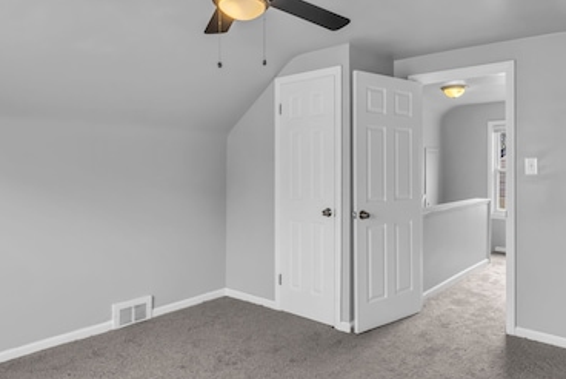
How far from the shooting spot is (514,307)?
3.21 meters

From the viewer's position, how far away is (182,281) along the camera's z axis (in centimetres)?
424

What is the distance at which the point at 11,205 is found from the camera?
325cm

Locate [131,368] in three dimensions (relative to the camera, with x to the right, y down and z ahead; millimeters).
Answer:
(-969, 1164, 3032)

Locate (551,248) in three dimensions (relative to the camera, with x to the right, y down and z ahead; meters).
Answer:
(1.98, 0.43, 3.03)

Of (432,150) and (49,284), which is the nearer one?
(49,284)

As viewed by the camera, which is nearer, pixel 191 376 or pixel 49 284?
pixel 191 376

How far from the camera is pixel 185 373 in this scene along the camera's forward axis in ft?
9.58

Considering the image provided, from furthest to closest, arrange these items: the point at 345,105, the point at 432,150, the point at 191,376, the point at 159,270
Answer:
the point at 432,150, the point at 159,270, the point at 345,105, the point at 191,376

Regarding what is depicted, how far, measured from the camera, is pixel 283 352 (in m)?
3.16

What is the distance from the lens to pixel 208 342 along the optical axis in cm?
340

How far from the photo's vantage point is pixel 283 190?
390 centimetres

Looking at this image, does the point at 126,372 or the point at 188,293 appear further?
the point at 188,293

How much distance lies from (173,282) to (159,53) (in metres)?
2.09

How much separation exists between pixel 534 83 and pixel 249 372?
286 centimetres

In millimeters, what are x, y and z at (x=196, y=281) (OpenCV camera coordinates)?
(-808, 869, 4342)

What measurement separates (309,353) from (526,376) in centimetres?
141

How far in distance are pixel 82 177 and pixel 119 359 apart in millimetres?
1389

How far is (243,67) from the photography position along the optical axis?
3652 millimetres

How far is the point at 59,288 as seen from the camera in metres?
3.51

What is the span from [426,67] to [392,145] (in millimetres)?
782

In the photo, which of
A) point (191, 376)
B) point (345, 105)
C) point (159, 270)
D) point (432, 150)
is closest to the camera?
point (191, 376)

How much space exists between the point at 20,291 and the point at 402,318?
9.49ft
